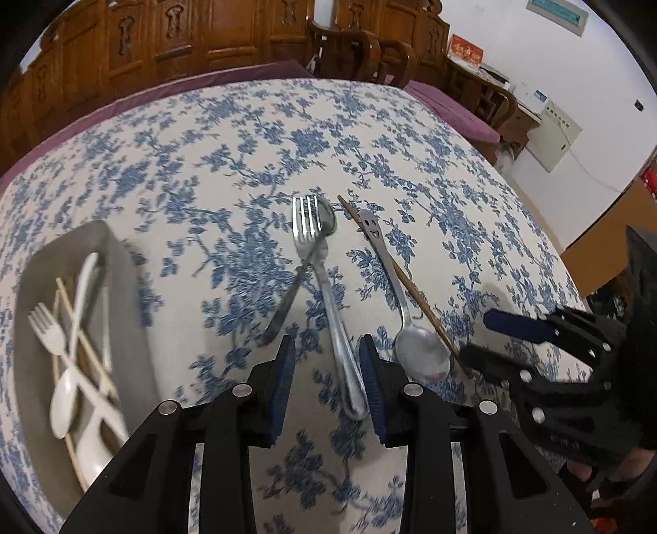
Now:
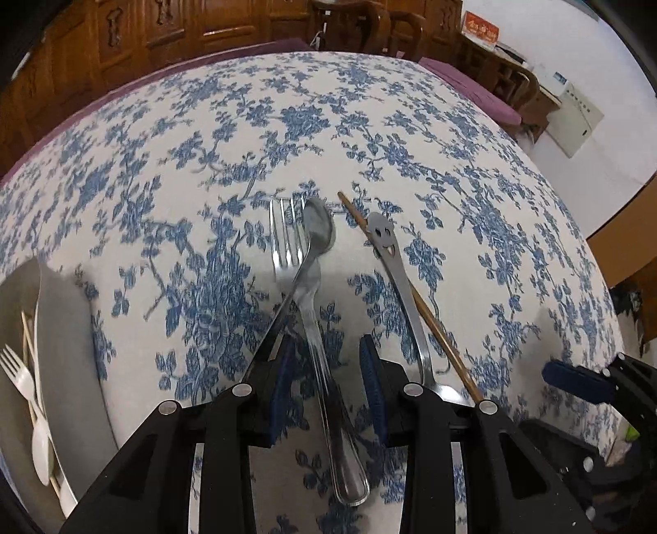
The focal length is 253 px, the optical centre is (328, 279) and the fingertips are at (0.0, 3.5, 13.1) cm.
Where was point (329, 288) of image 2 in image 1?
[334, 257]
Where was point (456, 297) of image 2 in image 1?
[426, 268]
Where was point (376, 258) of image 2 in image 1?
[366, 239]
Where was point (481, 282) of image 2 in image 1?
[445, 260]
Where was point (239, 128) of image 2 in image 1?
[259, 144]
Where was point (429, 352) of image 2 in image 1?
[406, 303]
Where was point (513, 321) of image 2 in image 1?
[474, 290]
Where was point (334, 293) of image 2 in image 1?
[337, 260]
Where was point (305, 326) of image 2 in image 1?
[319, 282]
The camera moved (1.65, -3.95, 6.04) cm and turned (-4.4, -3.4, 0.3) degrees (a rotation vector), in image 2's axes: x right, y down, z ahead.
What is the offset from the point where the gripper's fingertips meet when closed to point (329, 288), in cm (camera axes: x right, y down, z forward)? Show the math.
In image 1: (334, 257)
Lens distortion: small
Without the rotation = (334, 257) rotated by (4.4, 3.4, -0.3) degrees = (349, 237)
Shift in y = 237 − 288 = -51 px
Pixels from centre = 237 − 279 = -42 px
Depth = (focal length × move down − pixels from centre × move ahead) / shift = (253 × (-3.95) − (-42) × 6.04) / (-51) = (-999.35 − (-253.68)) / (-51) = -745.67 / (-51) = 14.6 cm
Right of the camera = (x − centre x) × depth / focal length = (329 − 328) × 14.6 / 253 = 0.1 cm
Down from the camera = (y − centre y) × depth / focal length = (288 − 279) × 14.6 / 253 = 0.5 cm
From the fingertips = (right, down, depth) − fingertips = (0.1, 0.5, 14.6) − (0.0, 3.5, 13.1) = (0.1, -3.0, 1.5) cm
If I closed now, would that point be between the fingertips? no
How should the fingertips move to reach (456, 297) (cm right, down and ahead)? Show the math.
In image 1: (426, 268)
Lens distortion: small
Without the rotation = (426, 268) rotated by (4.4, 3.4, -0.3) degrees = (444, 247)
Shift in y = 247 − 297 = -50 px
Pixels from centre = 247 − 279 = -32 px
Depth = (focal length × move down − pixels from centre × move ahead) / shift = (253 × (-3.95) − (-32) × 6.04) / (-50) = (-999.35 − (-193.28)) / (-50) = -806.07 / (-50) = 16.1 cm
Right of the camera ≈ 9.0 cm
Down from the camera ≈ 1.3 cm
From the fingertips = (right, down, depth) − fingertips = (9.0, 1.3, 16.1) − (0.0, 3.5, 13.1) = (9.0, -2.2, 3.0) cm
If I closed now, would that point be between the fingertips? no
